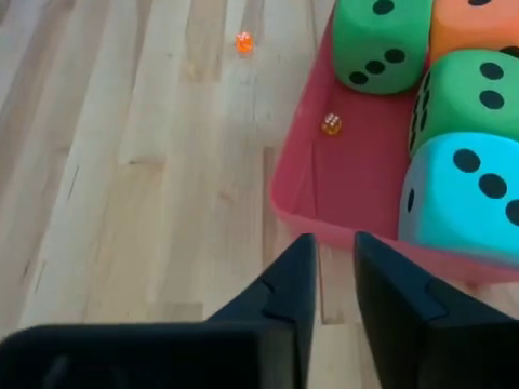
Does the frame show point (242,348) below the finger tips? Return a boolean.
True
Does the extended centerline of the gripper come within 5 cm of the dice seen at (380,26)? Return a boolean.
False
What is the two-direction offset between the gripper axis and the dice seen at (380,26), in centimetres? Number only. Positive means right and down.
(4.5, -8.1)
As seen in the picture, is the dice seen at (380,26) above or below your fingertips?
Above
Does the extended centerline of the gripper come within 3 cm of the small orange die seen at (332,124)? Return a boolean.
True
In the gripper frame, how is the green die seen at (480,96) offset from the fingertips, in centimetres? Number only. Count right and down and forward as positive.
(10.9, -3.3, 15.5)
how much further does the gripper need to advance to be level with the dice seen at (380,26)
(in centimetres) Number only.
20.5
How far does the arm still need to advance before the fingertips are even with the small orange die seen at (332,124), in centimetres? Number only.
22.3
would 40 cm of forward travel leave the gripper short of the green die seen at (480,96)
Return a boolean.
False
